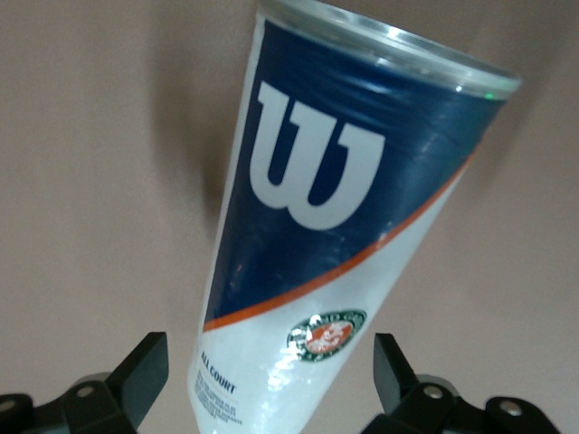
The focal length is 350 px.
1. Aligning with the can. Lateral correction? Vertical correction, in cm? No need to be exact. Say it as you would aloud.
Right three centimetres, up nine centimetres
